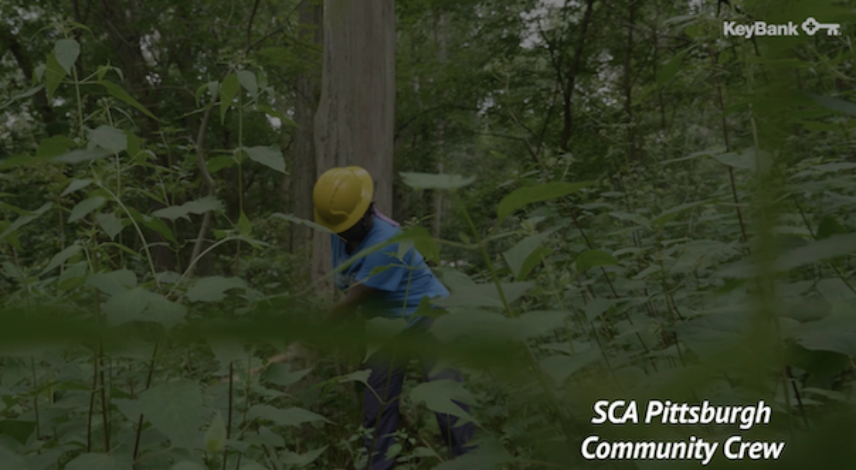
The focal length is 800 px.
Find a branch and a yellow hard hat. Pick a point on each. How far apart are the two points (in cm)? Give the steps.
Branch: pixel (207, 183), depth ≈ 290.1 cm
Yellow hard hat: pixel (342, 197), depth ≈ 322.3 cm
Offset in the image plane ≈ 45.7 cm
Depth offset = 322.3 - 290.1 = 32.2 cm
Distance = sqrt(offset in the image plane^2 + depth offset^2) = sqrt(45.7^2 + 32.2^2) = 55.9 cm
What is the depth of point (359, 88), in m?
4.13
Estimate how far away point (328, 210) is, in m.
3.20
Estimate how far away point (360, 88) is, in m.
4.13
